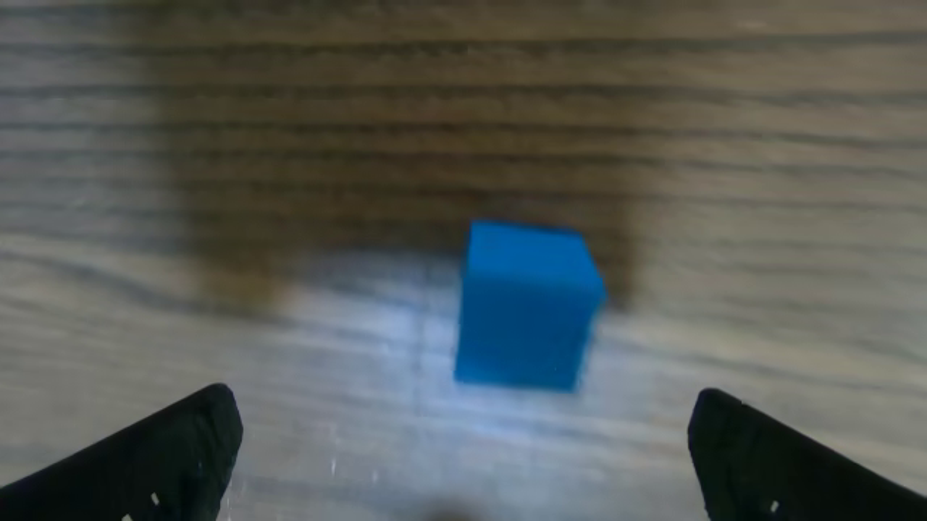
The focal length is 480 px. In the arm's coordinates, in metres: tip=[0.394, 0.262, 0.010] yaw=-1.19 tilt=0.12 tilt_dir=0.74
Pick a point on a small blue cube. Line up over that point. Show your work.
Small blue cube: at (523, 307)
Where the gripper would land: (468, 344)
Gap right in the image ≈ 0.011 m
Gap up in the image ≈ 0.025 m
Image right, in the arm's axes = (cos(yaw), sin(yaw)) = (cos(-1.19), sin(-1.19)) = (0.372, -0.928)
Image up, in the arm's axes = (-sin(yaw), cos(yaw)) = (0.928, 0.372)
Move = gap right × image right + gap up × image up = 0.011 × (0.372, -0.928) + 0.025 × (0.928, 0.372) = (0.027, -0.001) m
Target = tip + move = (0.394, 0.262) + (0.027, -0.001) = (0.421, 0.261) m
Length of the move = √(0.027² + (-0.001)²) = 0.027 m
Lined up already (within 0.02 m)? 0.027 ≥ 0.02, so no
